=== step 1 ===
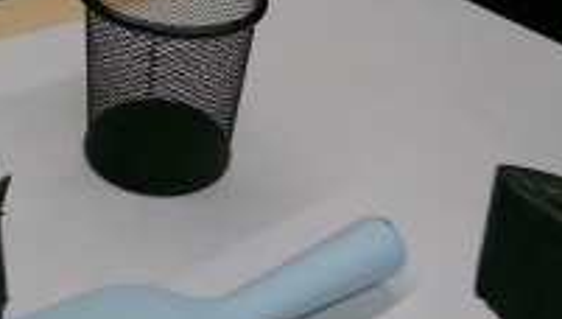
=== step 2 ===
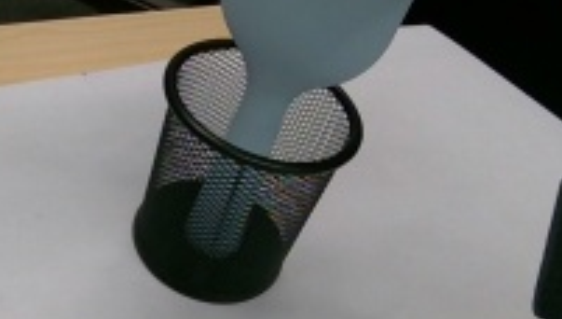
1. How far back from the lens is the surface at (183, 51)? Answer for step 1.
26.5 centimeters
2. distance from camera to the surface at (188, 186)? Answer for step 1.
31.8 centimeters
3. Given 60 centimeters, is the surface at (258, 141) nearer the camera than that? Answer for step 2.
yes
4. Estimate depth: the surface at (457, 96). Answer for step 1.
46.7 centimeters
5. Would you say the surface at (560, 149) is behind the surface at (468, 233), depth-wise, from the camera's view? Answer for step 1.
yes
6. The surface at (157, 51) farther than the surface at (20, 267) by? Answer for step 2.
22.1 centimeters
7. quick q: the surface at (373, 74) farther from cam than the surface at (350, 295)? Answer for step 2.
yes
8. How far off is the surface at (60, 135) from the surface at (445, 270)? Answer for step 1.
22.2 centimeters
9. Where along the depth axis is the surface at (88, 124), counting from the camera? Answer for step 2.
36.7 centimeters
